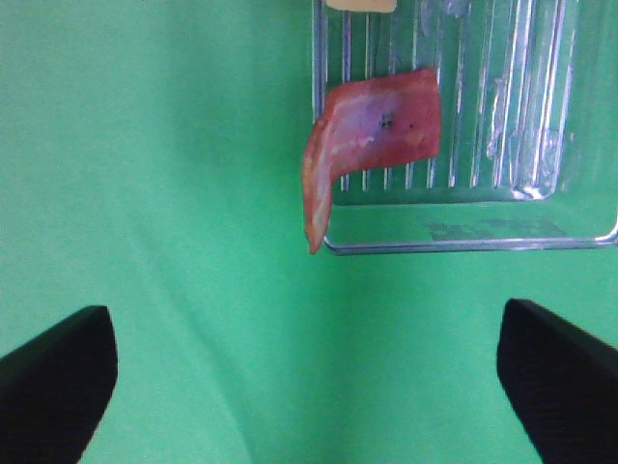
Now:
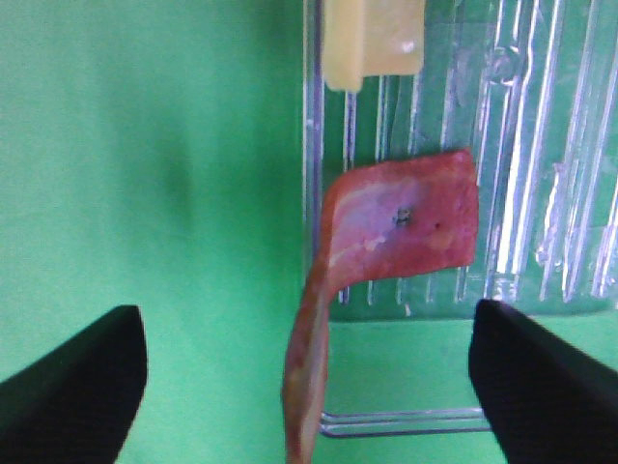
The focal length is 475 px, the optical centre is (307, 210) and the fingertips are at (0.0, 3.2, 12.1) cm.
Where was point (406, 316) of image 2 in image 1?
[391, 201]
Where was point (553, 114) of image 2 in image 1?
[494, 40]
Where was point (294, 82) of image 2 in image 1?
[306, 21]
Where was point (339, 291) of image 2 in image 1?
[341, 177]
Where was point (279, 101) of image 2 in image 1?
[295, 34]
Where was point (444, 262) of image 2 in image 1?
[417, 154]
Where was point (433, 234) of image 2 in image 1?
[408, 132]
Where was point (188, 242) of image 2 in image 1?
[231, 142]
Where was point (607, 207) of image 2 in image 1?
[539, 113]
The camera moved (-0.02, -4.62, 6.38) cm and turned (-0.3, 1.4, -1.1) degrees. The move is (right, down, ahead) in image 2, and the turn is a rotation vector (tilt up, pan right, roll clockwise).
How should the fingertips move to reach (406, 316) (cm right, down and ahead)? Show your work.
In image 1: (391, 201)
Lens distortion: small
Corrected for the turn = (391, 201) rotated by (0.3, -1.4, 1.1) degrees = (379, 200)
Shift in y = 200 - 316 = -116 px
Pixels from centre = 200 - 210 = -10 px
Depth = (focal length · move down - pixels from centre · move ahead) / shift = (475 · (-4.62) - (-10) · 6.38) / (-116) = (-2194.5 - (-63.8)) / (-116) = -2130.7 / (-116) = 18.4 cm
Right of the camera = (x - centre x) · depth / focal length = (406 - 307) · 18.4 / 475 = 3.8 cm
Down from the camera = (y - centre y) · depth / focal length = (316 - 210) · 18.4 / 475 = 4.1 cm
Offset = (right, down, depth) - fingertips = (3.8, 4.1, 18.4) - (0.0, 3.2, 12.1) = (3.8, 0.9, 6.3) cm
Would closing now pinch that exact spot? no
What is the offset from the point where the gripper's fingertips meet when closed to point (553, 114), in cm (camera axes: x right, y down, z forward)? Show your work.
In image 1: (494, 40)
Lens distortion: small
Corrected for the turn = (494, 40) rotated by (0.3, -1.4, 1.1) degrees = (484, 42)
Shift in y = 42 - 114 = -72 px
Pixels from centre = 42 - 210 = -168 px
Depth = (focal length · move down - pixels from centre · move ahead) / shift = (475 · (-4.62) - (-168) · 6.38) / (-72) = (-2194.5 - (-1071.84)) / (-72) = -1122.66 / (-72) = 15.6 cm
Right of the camera = (x - centre x) · depth / focal length = (553 - 307) · 15.6 / 475 = 8.1 cm
Down from the camera = (y - centre y) · depth / focal length = (114 - 210) · 15.6 / 475 = -3.2 cm
Offset = (right, down, depth) - fingertips = (8.1, -3.2, 15.6) - (0.0, 3.2, 12.1) = (8.1, -6.4, 3.5) cm
Would closing now pinch that exact spot? no
